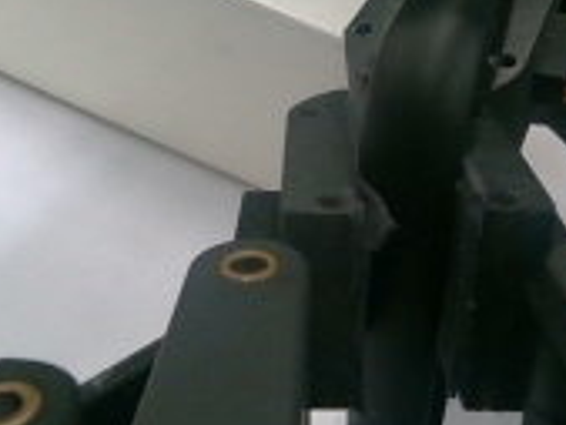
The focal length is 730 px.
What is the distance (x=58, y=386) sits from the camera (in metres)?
0.063

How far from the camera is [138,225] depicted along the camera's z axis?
0.313m

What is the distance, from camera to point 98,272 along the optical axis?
0.945 ft

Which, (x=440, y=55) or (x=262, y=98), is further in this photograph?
(x=262, y=98)

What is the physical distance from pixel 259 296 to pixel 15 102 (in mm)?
317

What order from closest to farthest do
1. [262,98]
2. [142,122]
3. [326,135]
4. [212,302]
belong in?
[212,302] → [326,135] → [262,98] → [142,122]

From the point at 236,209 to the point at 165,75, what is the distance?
6.9 cm

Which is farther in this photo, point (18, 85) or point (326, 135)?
point (18, 85)

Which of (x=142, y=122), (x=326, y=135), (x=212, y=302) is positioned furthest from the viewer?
(x=142, y=122)

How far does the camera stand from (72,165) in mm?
330

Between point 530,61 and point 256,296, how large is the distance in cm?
7.7

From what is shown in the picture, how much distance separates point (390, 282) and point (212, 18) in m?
0.233

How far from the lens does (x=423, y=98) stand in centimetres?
8.3

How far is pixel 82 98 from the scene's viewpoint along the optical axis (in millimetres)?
352

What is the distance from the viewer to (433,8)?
0.088 metres

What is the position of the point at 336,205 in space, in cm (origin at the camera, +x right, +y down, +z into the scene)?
(0.6, -0.1, 8.1)

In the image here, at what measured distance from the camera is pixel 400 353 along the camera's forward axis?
0.322 ft

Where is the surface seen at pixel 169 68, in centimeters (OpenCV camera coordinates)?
(-5.1, -6.5, 32.5)

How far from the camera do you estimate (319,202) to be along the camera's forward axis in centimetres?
8.2

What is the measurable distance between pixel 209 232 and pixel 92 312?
67 millimetres

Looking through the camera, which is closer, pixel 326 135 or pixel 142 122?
pixel 326 135

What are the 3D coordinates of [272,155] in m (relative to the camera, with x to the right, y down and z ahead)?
(-0.004, -0.026, 0.333)

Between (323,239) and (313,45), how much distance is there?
0.226m
